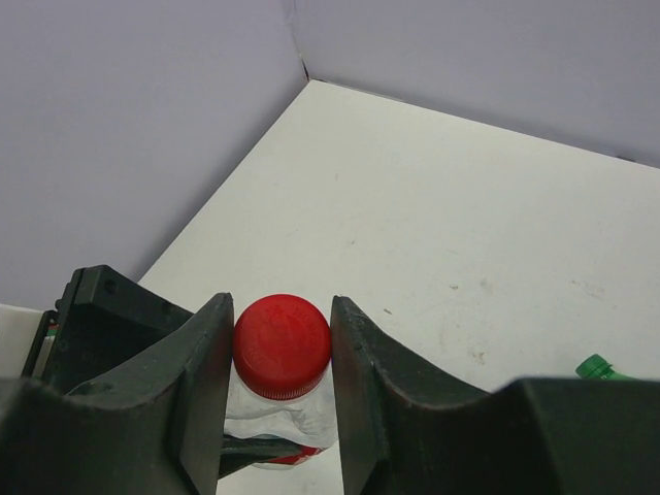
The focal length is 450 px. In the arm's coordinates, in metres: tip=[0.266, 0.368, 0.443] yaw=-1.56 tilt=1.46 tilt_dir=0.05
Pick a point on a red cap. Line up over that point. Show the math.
Red cap: pixel (282, 344)
Going straight down, the gripper lands at: (410, 469)
Error right in the image ≈ 0.005 m (measured parallel to the ground, though from here the point appears left of the landing spot)
Error up in the image ≈ -0.020 m (measured parallel to the ground, though from here the point appears above the landing spot)
Image right, in the arm's axes = (cos(yaw), sin(yaw)) = (cos(-1.56), sin(-1.56)) = (0.011, -1.000)
Image up, in the arm's axes = (-sin(yaw), cos(yaw)) = (1.000, 0.011)
Move = error right · image right + error up · image up = 0.005 · (0.011, -1.000) + (-0.020) · (1.000, 0.011) = (-0.020, -0.005) m
New position = tip + move = (0.266, 0.368) + (-0.020, -0.005) = (0.246, 0.363) m
Length of the move = √((-0.020)² + (-0.005)²) = 0.021 m
Lined up before moving (within 0.02 m)? 0.021 ≥ 0.02, so no
